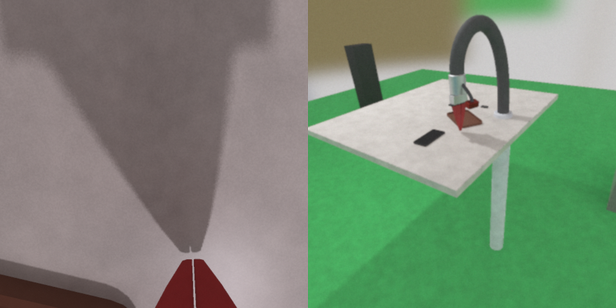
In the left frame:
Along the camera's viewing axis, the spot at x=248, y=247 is 5.5 inches out.
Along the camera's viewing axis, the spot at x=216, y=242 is 5.5 inches out.
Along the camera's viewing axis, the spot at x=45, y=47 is 5.1 inches out.
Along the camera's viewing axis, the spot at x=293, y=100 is 4.9 inches out.
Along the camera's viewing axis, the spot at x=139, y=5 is 4.8 inches out.
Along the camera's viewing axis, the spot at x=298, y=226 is 5.3 inches out.
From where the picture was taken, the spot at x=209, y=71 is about 4.9 inches away.
